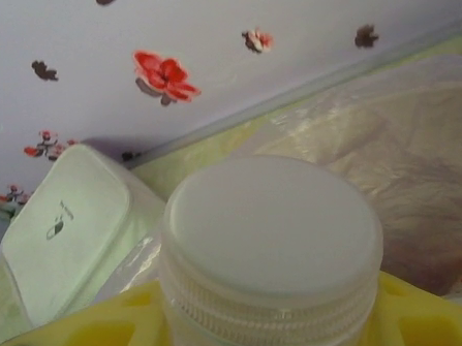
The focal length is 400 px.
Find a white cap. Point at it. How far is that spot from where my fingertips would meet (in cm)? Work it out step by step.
Where the fingertips would meet: at (261, 298), depth ≈ 9.3 cm
White cap: at (270, 256), depth ≈ 6.5 cm
Forward = object depth - fingertip depth = 6.5 - 9.3 = -2.8 cm
Right of the fingertips ≈ 0.1 cm
Down from the fingertips ≈ -1.8 cm
Straight-line distance = √(forward² + right² + down²) = √((-2.8)² + 0.1² + (-1.8)²) = 3.3 cm
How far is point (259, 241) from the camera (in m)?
0.068
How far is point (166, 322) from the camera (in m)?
0.072
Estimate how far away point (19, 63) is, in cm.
57.4
